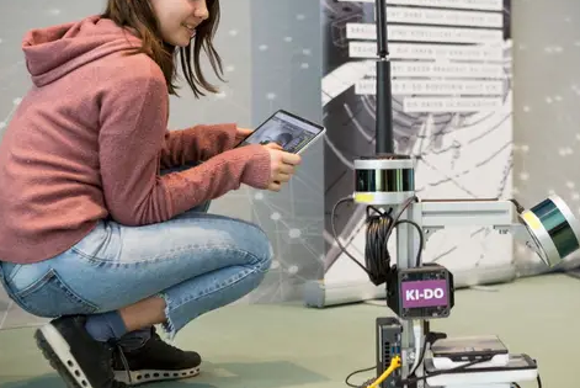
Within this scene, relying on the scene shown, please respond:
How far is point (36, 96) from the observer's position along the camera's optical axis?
6.18 feet

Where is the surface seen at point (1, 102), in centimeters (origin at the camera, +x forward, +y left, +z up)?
(279, 85, 27)

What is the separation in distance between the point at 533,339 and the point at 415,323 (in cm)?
100

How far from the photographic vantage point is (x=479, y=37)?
3.38 meters

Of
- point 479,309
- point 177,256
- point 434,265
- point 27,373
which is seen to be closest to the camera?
point 434,265

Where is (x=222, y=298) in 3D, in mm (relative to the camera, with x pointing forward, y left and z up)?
(1961, 141, -218)

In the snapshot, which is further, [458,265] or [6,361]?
[458,265]

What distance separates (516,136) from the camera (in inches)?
144

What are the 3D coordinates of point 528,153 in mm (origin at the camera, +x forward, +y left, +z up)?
(3670, -950, 161)

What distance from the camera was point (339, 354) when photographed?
7.69 ft

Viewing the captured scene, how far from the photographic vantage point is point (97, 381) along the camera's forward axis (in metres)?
1.87

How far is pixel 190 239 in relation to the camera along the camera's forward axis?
6.12ft

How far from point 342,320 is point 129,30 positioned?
124cm

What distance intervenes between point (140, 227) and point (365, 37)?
149cm

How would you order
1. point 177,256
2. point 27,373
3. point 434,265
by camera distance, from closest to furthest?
point 434,265
point 177,256
point 27,373

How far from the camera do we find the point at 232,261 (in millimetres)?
1940

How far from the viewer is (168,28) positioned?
193 cm

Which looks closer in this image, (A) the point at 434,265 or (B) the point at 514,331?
(A) the point at 434,265

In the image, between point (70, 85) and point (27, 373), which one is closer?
point (70, 85)

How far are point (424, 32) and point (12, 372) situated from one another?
181 cm

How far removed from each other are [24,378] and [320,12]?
60.4 inches

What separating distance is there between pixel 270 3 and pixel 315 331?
1.14 m

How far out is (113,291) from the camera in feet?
6.00
